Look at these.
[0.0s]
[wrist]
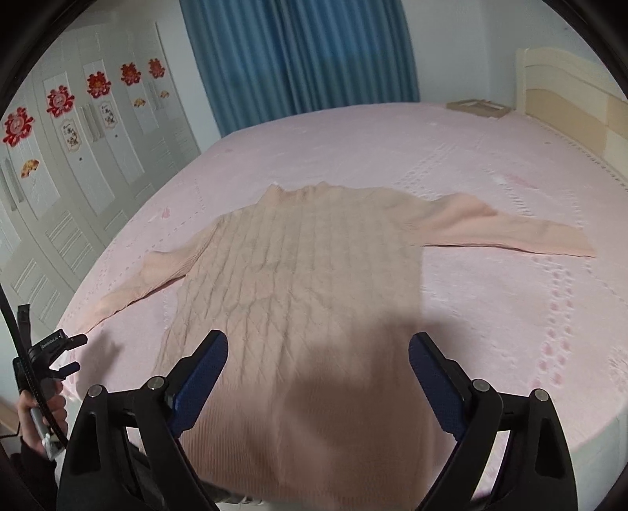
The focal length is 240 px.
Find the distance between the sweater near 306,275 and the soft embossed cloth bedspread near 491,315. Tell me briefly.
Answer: It's about 9.3in.
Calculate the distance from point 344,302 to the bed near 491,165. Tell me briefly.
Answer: Close to 21.9in.
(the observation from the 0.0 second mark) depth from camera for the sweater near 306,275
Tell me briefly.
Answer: It's 12.5in away.
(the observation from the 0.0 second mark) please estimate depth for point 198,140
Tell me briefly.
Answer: The camera is 81.2in from point 198,140.
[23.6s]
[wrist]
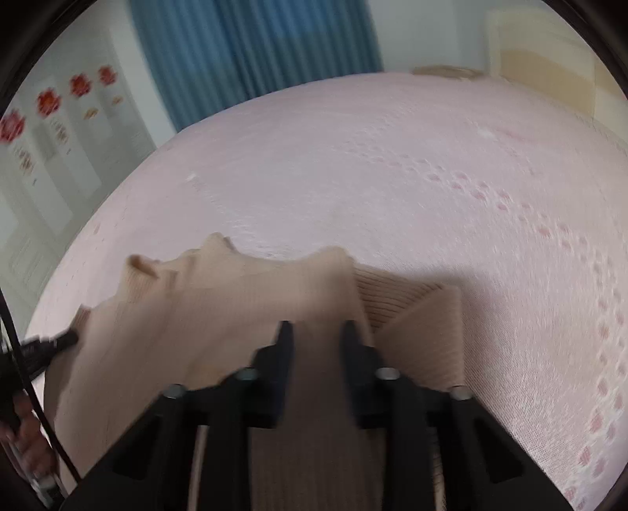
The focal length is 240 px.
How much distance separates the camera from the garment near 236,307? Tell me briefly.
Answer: Looks like 6.5in.
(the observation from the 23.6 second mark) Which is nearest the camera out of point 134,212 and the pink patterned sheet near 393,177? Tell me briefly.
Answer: That would be the pink patterned sheet near 393,177.
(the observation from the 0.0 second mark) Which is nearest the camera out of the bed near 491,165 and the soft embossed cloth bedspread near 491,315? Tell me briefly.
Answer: The soft embossed cloth bedspread is closer.
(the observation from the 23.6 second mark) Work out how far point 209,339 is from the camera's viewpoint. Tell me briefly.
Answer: I'd say 6.0in.
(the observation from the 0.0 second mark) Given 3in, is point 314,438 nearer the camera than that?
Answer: No
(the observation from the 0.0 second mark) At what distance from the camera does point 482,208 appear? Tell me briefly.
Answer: That's 12.2in.
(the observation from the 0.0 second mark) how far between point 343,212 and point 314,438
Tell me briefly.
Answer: My estimate is 13.3in.
